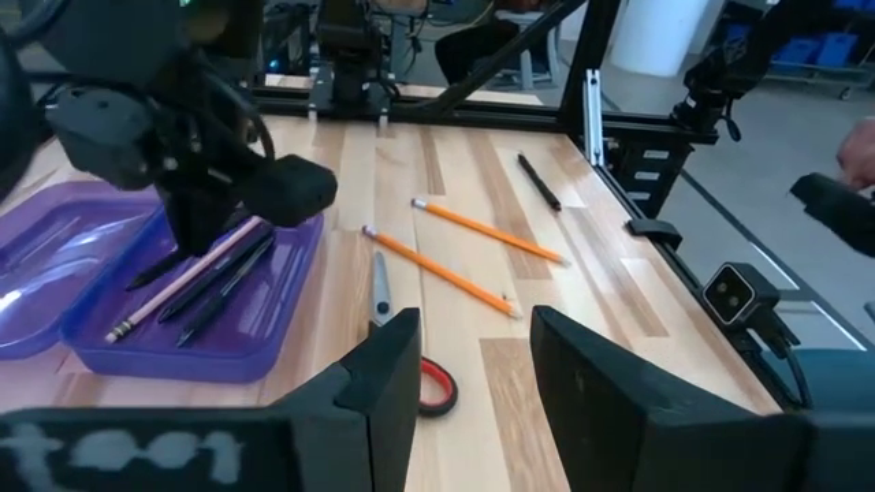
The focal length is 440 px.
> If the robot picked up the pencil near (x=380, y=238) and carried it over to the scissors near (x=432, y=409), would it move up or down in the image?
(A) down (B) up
A
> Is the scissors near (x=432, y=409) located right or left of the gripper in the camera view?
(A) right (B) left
B
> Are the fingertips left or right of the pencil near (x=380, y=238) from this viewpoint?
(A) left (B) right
B
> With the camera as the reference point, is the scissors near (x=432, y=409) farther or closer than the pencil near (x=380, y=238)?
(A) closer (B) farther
A
